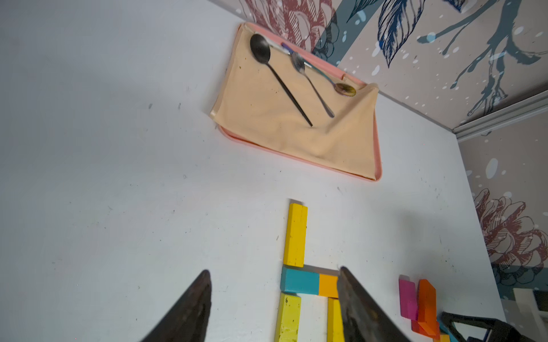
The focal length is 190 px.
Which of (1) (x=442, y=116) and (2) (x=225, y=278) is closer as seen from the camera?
(2) (x=225, y=278)

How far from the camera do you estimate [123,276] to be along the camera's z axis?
0.725 ft

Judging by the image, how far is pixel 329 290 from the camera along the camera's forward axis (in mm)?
304

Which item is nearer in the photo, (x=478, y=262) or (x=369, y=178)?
(x=369, y=178)

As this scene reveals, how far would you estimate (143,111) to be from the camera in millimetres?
284

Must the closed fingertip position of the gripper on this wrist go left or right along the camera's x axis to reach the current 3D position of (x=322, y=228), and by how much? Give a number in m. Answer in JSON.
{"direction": "right", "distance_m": 0.090}

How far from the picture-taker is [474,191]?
657 mm

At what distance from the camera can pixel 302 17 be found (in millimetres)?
462

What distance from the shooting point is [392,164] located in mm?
491

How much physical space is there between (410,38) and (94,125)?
686 millimetres

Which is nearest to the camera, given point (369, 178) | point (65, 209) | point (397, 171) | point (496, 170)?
point (65, 209)

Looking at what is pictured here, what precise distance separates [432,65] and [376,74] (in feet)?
0.491

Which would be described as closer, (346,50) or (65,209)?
(65,209)

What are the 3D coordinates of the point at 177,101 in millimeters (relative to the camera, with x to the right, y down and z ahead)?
(-153, -100, 309)

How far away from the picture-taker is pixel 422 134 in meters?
0.599

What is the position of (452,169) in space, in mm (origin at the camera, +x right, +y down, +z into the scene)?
(571, 7, 610)

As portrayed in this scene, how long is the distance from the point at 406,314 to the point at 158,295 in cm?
42.0

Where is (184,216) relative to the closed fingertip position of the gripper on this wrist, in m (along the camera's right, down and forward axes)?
(-0.122, 0.013, 0.169)

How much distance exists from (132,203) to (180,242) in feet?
0.251

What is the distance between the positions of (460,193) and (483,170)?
0.168 meters

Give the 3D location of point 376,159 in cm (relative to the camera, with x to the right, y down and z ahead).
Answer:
(24.5, -1.7, 45.4)

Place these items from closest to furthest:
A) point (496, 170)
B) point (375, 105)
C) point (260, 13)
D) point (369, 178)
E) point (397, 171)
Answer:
point (369, 178) < point (260, 13) < point (397, 171) < point (375, 105) < point (496, 170)

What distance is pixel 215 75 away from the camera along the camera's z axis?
1.156 ft

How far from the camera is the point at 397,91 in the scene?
614mm

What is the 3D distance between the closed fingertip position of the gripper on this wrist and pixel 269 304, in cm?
22.5

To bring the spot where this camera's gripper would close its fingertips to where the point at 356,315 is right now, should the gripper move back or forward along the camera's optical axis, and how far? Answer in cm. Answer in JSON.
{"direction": "back", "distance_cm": 2.3}

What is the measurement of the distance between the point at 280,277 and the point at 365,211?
0.735 ft
